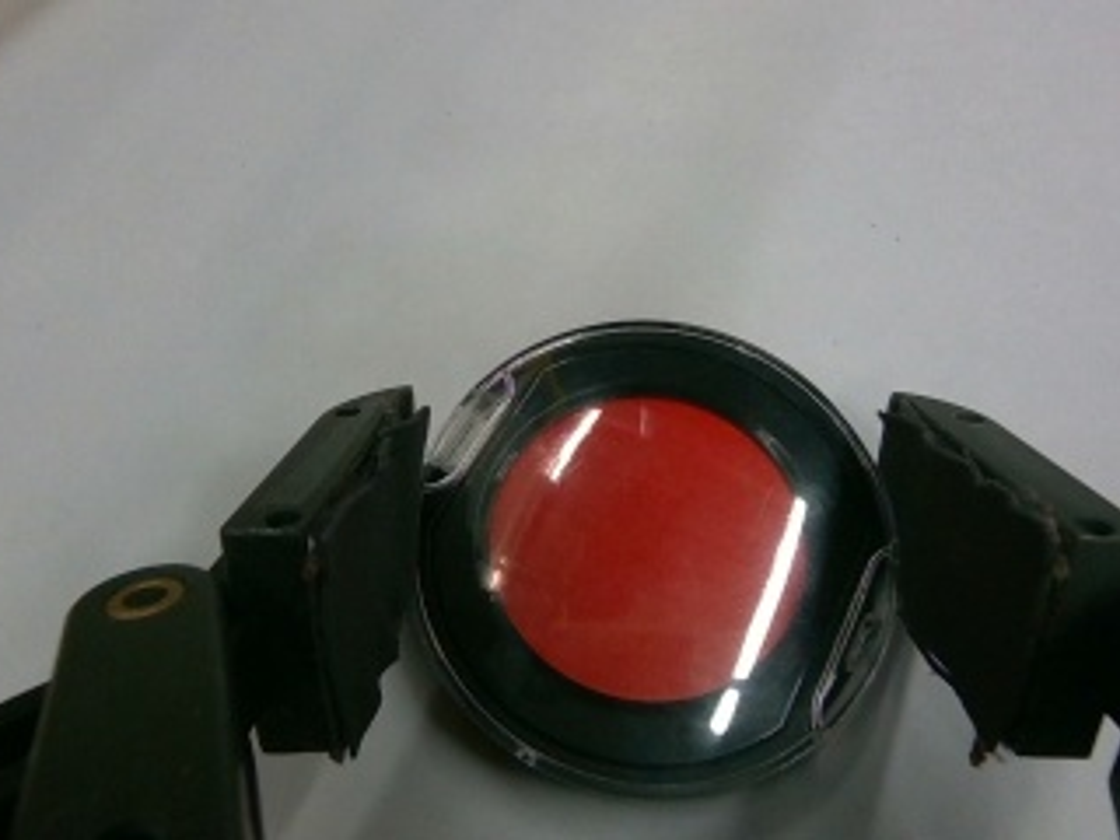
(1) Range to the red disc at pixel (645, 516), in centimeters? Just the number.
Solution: 9.0
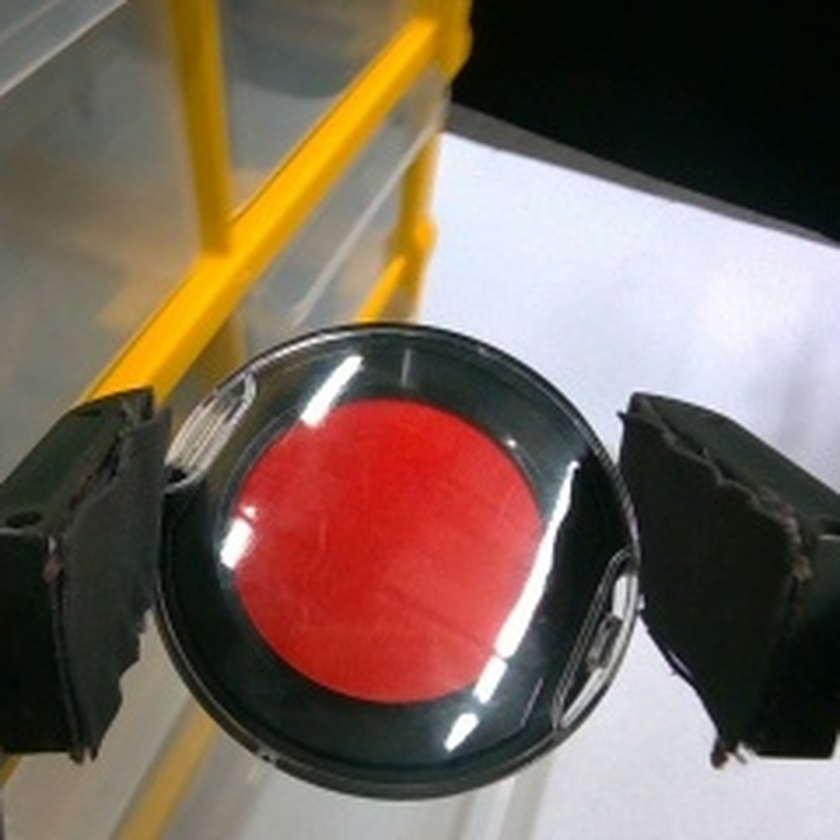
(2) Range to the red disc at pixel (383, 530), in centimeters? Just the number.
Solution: 8.8
